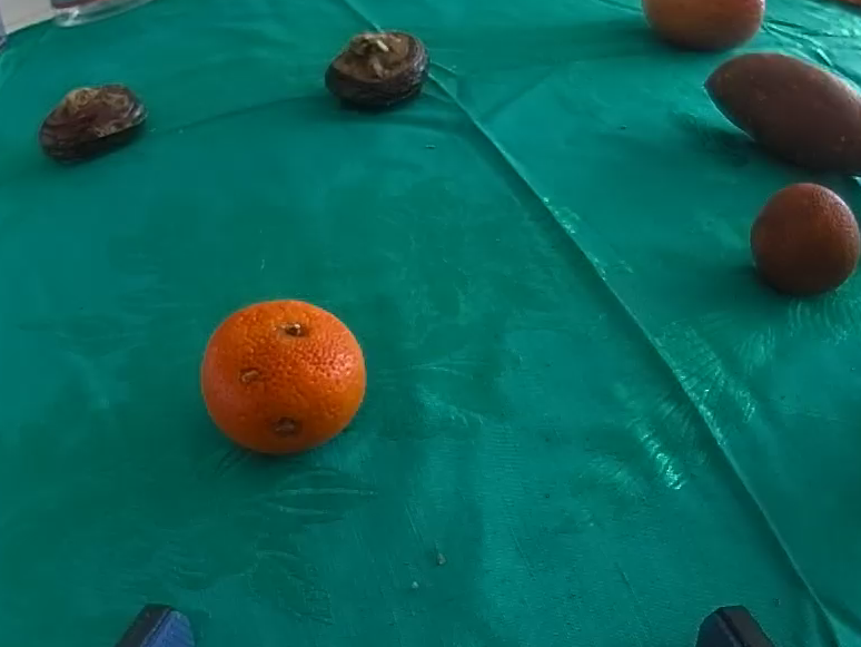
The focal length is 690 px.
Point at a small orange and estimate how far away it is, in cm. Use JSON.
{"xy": [283, 370], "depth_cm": 12.8}
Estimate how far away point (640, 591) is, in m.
0.122
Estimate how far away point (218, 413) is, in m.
0.132
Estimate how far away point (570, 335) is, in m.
0.165
